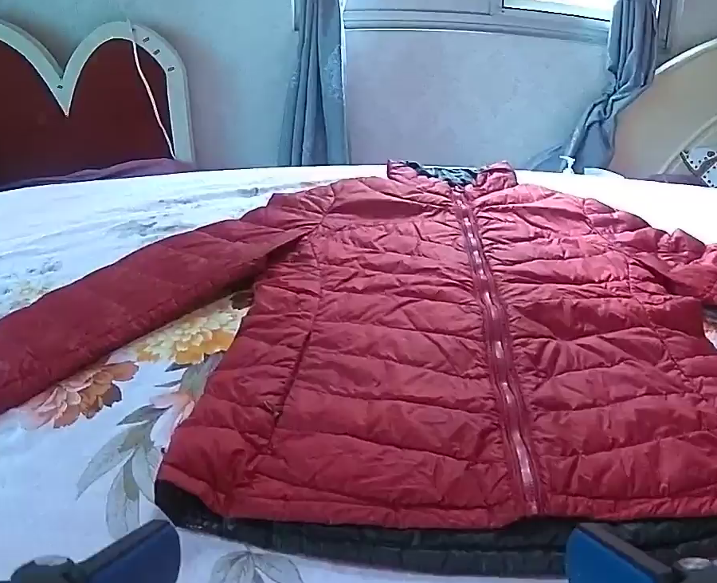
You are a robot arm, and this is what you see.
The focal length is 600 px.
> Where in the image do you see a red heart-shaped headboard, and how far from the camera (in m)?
(x=32, y=100), 1.71 metres
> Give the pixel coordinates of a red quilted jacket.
(x=455, y=364)
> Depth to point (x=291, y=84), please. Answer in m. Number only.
1.69
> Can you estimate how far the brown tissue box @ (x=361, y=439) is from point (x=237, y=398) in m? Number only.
no brown tissue box visible
